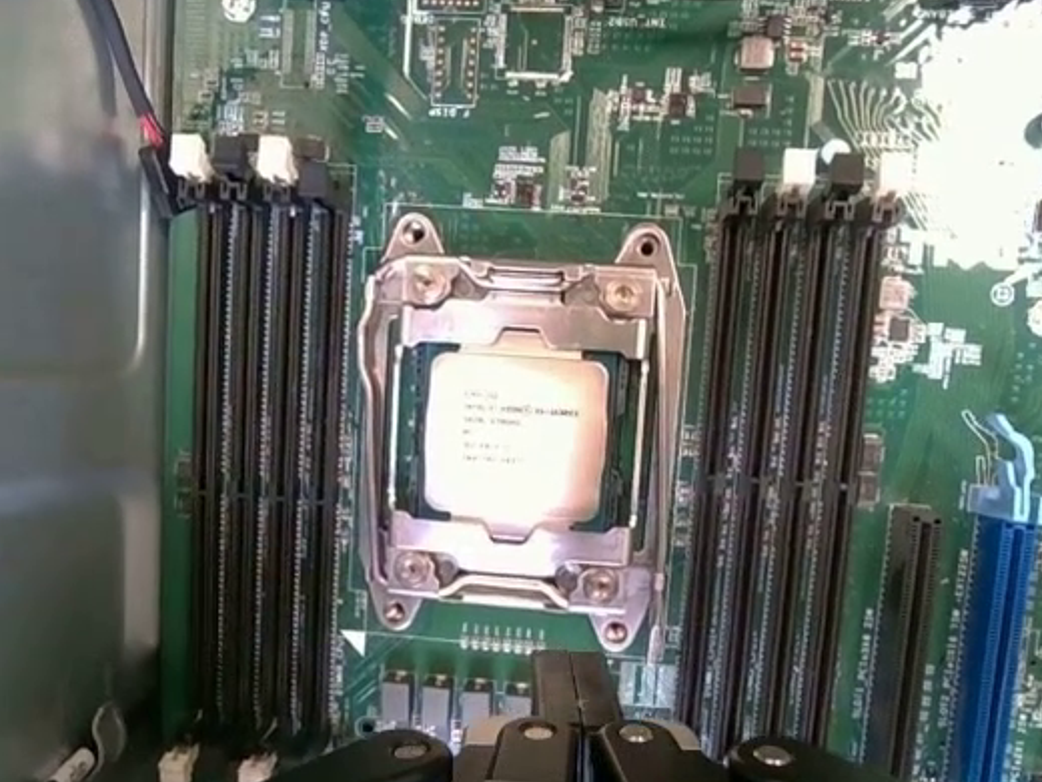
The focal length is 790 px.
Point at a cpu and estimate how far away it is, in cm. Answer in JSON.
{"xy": [513, 432], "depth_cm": 18.8}
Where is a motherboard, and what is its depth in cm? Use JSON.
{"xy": [828, 91], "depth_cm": 18.1}
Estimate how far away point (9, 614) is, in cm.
15.9
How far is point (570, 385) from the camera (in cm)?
18.6
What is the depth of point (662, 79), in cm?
18.4
